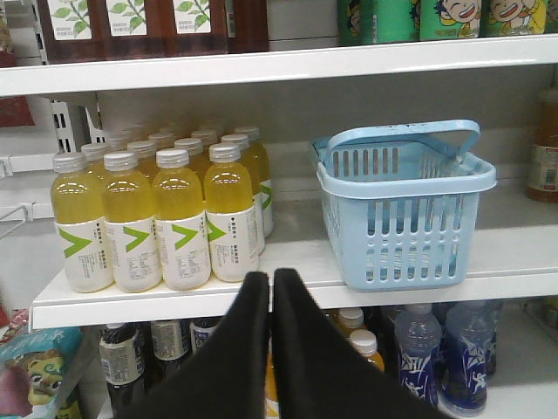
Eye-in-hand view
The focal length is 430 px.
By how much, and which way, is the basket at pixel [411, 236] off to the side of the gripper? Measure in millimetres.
Right 174 mm
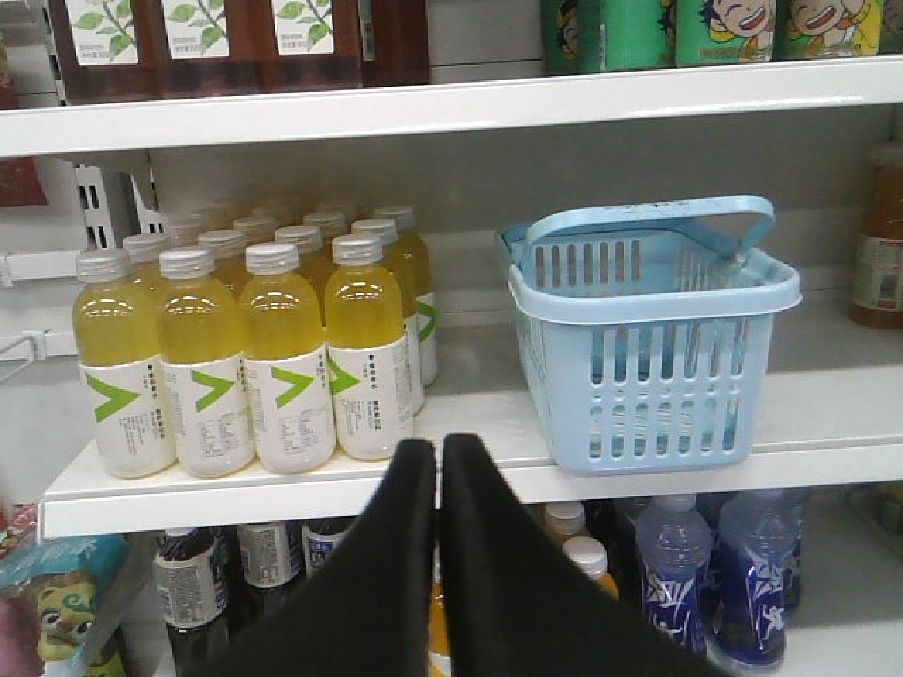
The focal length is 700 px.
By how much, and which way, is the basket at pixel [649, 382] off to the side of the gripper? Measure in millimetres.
Right 161 mm
